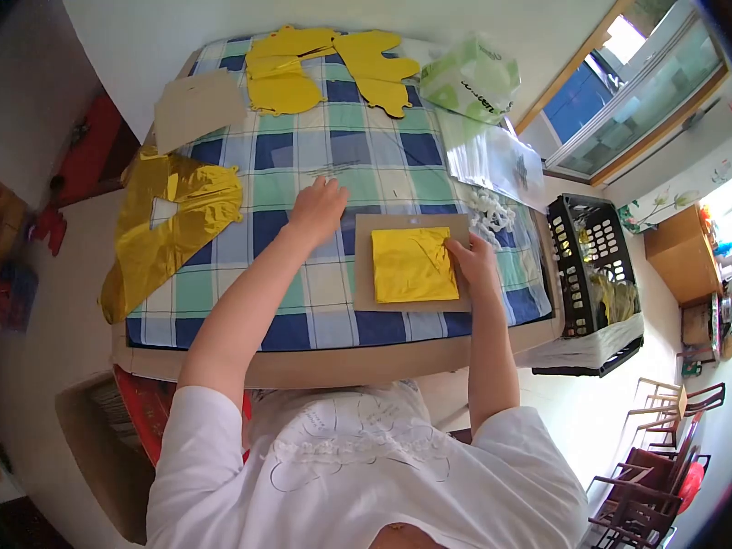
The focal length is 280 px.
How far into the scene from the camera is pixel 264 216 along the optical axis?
0.45m

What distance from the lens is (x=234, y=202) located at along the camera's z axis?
1.422 feet

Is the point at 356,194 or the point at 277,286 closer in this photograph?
the point at 277,286

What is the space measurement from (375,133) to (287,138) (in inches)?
7.01

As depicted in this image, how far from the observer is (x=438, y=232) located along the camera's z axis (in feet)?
1.52

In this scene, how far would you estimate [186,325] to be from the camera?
375 mm

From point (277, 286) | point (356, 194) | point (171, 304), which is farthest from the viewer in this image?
point (356, 194)

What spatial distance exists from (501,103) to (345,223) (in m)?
0.41

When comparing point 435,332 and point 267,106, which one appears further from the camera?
point 267,106

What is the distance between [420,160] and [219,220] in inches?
15.55

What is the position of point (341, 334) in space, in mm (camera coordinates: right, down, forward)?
(-36, 90, 415)

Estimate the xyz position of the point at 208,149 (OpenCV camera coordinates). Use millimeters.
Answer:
(-315, -253, 459)

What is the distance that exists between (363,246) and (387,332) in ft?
0.47

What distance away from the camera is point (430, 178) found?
51.6 cm

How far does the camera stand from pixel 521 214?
555mm

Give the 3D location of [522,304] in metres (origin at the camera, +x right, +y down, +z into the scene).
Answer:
(0.312, 0.059, 0.496)

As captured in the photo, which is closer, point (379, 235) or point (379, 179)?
point (379, 235)

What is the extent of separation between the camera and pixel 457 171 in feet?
1.70

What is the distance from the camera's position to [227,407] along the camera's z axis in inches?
8.87

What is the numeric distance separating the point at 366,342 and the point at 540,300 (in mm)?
376

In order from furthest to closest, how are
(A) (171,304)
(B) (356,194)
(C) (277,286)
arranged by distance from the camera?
1. (B) (356,194)
2. (A) (171,304)
3. (C) (277,286)

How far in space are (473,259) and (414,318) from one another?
13.0 centimetres

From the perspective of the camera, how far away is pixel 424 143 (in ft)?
1.76
